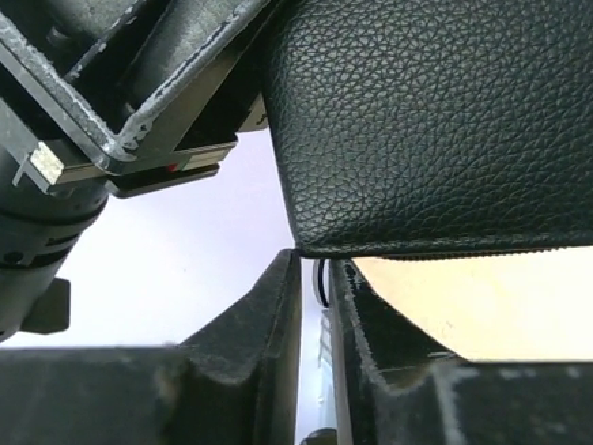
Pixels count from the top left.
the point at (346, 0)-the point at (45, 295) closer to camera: the point at (346, 0)
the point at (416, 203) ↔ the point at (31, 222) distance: 5 in
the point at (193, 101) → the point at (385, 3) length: 2 in
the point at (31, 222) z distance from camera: 7 in
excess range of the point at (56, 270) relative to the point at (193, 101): 3 in
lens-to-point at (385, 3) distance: 4 in
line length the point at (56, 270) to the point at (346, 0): 6 in
